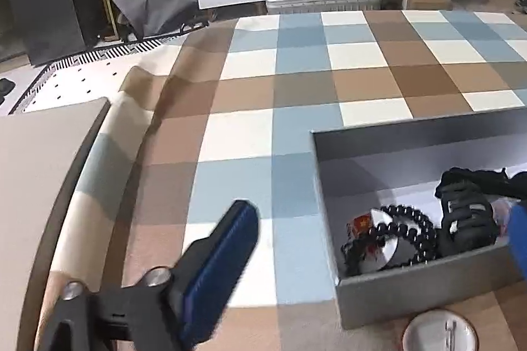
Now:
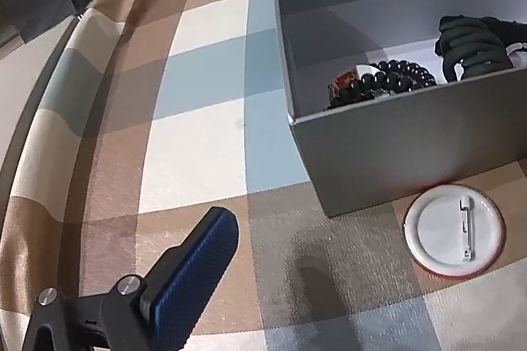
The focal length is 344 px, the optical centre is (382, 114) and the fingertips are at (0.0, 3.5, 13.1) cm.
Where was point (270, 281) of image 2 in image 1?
out of view
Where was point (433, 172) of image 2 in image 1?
[427, 303]
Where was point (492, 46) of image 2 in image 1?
[482, 211]
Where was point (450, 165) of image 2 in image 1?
[441, 299]
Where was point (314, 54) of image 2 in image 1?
[335, 192]
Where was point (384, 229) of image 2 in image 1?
[386, 341]
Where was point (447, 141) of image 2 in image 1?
[440, 287]
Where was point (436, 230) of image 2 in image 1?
[426, 344]
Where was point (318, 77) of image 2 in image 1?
[339, 212]
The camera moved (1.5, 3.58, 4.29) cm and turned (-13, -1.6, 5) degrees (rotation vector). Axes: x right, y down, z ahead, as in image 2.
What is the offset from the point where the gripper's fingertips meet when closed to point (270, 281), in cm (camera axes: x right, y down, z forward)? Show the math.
Match in image 1: out of view, so can't triangulate
Estimated depth ≈ 12.1 cm
Right of the camera ≈ -4.5 cm
Down from the camera ≈ 6.7 cm
From the fingertips = (right, down, depth) − fingertips = (-4.5, 6.7, 12.1) − (0.0, 3.5, 13.1) = (-4.5, 3.2, -1.0) cm
Would the fingertips close on that exact spot? no
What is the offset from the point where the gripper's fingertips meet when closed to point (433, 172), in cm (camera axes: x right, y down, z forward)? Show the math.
Match in image 1: (427, 303)
Lens distortion: too large to triangulate
Estimated depth ≈ 13.5 cm
Right of the camera = (x − centre x) × depth / focal length = (433 − 382) × 13.5 / 344 = 2.0 cm
Down from the camera = (y − centre y) × depth / focal length = (172 − 114) × 13.5 / 344 = 2.3 cm
From the fingertips = (right, down, depth) − fingertips = (2.0, 2.3, 13.5) − (0.0, 3.5, 13.1) = (2.0, -1.2, 0.4) cm
Would the fingertips close on that exact spot? maybe
